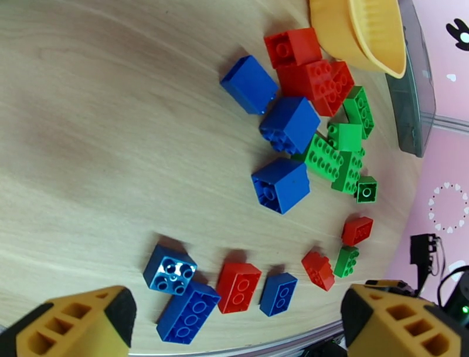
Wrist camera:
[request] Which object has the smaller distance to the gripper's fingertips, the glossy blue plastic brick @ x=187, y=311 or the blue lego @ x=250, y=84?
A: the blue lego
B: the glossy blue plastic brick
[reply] B
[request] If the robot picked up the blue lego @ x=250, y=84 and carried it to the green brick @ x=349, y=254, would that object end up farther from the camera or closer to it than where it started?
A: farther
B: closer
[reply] A
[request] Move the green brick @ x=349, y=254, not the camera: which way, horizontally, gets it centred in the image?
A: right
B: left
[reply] B
